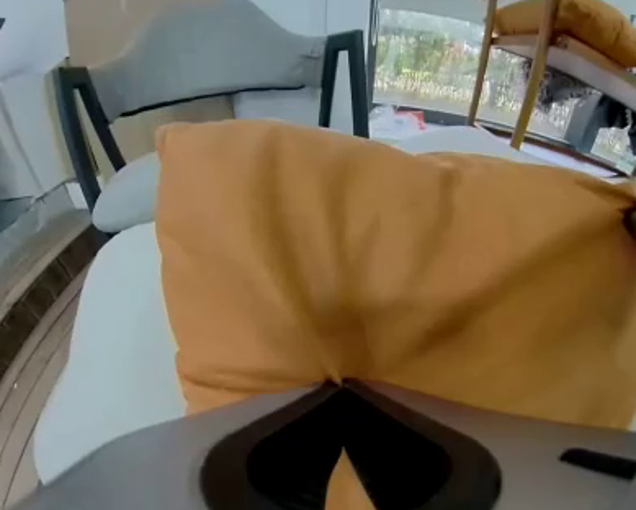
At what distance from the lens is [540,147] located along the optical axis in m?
0.493

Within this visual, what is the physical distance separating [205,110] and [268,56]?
0.814ft

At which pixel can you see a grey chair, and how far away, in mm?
(208, 59), 475 mm

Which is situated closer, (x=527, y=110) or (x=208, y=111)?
(x=527, y=110)

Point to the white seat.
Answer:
(110, 334)

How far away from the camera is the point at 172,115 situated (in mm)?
623

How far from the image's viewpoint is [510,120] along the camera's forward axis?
71.8cm

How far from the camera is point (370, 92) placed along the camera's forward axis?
749 mm

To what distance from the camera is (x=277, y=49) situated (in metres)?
0.477

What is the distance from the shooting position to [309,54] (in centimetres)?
44.8

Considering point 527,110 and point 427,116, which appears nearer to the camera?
point 527,110

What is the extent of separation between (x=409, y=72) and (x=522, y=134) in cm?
60.0

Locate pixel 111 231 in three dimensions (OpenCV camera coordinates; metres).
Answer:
(-0.244, -0.029, 0.250)

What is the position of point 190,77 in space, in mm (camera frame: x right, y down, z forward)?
(-304, -415, 481)

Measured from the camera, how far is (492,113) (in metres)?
0.726

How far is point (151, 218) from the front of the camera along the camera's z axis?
0.258 meters

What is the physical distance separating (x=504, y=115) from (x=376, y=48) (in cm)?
53.3

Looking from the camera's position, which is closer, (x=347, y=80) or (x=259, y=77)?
(x=347, y=80)

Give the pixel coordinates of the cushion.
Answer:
(403, 272)

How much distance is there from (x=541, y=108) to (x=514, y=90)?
0.311 meters
